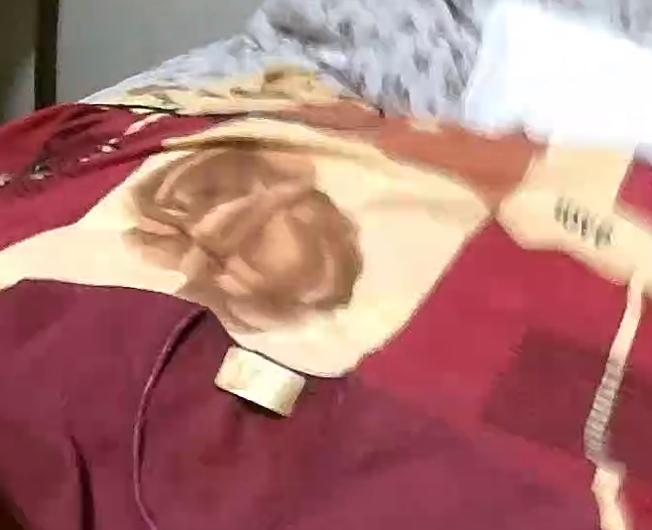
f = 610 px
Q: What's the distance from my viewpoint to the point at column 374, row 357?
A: I'd say 32.1 cm.
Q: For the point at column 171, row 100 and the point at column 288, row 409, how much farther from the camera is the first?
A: By about 40.1 cm.
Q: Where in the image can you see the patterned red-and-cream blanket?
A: column 606, row 340
